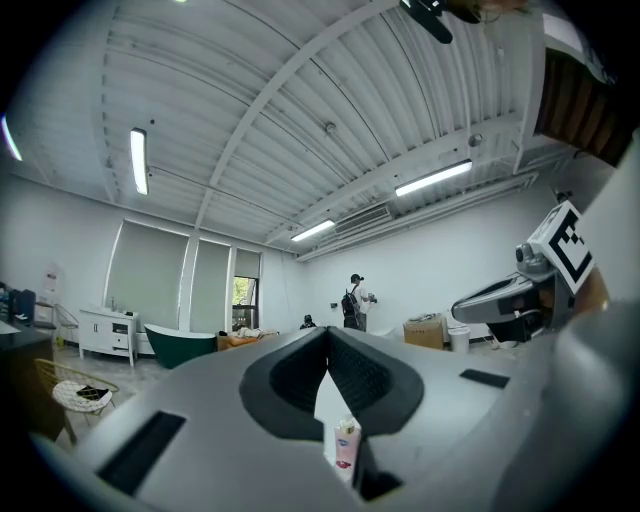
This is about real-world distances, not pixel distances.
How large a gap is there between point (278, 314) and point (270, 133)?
3751 mm

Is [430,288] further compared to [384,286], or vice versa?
[384,286]

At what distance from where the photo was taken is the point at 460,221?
90.05 inches

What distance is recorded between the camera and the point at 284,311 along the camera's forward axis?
3822 millimetres

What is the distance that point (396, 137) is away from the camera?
143.7 centimetres

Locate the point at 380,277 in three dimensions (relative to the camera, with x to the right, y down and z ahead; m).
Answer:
(1.277, 0.513, 3.164)

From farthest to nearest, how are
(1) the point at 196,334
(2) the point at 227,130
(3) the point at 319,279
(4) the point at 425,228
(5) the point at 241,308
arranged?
(3) the point at 319,279 → (5) the point at 241,308 → (4) the point at 425,228 → (1) the point at 196,334 → (2) the point at 227,130

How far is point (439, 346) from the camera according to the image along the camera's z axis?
1.59 m

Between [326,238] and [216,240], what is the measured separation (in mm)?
2666

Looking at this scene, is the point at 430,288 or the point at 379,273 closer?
the point at 430,288

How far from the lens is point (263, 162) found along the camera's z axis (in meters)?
1.72

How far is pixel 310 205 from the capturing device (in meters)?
2.69

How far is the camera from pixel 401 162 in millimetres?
1657

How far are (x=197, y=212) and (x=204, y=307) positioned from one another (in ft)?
6.38

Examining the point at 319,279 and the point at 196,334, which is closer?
the point at 196,334

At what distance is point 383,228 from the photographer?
289.5 cm

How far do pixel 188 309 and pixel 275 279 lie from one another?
216.1cm

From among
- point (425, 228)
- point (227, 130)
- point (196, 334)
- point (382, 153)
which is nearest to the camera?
point (227, 130)

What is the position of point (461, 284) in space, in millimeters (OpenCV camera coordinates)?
(2509, 549, 2123)

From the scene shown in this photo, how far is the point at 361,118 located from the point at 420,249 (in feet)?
8.34

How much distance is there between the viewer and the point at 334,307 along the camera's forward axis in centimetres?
375.4

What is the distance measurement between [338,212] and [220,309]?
3246mm

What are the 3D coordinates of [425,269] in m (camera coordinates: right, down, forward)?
(2.013, 0.300, 2.604)
